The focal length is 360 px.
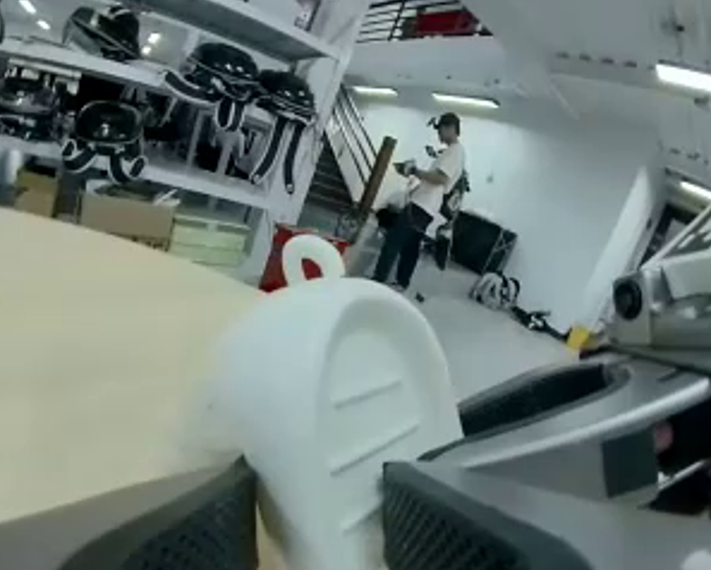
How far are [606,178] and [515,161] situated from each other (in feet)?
4.193

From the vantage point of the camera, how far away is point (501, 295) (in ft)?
14.810

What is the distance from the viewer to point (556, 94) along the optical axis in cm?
369.9

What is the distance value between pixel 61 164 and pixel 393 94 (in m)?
6.412

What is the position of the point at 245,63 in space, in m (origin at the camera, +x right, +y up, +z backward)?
(-0.470, 0.982, -1.409)

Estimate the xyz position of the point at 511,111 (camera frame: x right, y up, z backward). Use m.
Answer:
(2.308, 2.549, -4.879)

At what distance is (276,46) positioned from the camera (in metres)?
1.742

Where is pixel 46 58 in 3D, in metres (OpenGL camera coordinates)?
(-1.146, 0.875, -0.962)

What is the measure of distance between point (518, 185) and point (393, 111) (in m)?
2.901

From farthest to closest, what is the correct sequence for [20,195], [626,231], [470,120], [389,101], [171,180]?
[389,101]
[470,120]
[626,231]
[171,180]
[20,195]

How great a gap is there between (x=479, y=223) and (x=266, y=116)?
12.674 ft

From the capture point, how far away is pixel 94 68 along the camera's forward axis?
43.19 inches

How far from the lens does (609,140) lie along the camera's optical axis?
391.3 cm

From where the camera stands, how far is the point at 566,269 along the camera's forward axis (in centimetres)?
427.9

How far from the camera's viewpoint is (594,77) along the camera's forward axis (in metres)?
3.021

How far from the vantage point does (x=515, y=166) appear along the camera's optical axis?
4832 mm

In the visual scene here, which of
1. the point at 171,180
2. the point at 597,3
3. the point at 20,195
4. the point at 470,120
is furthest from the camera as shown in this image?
the point at 470,120

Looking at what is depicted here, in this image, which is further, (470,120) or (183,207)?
(470,120)

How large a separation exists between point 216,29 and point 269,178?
36.22 inches

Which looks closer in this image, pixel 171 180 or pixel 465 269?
pixel 171 180

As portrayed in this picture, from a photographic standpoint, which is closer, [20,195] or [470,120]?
[20,195]

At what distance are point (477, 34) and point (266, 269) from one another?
426.3cm

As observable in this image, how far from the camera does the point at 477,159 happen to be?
525.3 cm
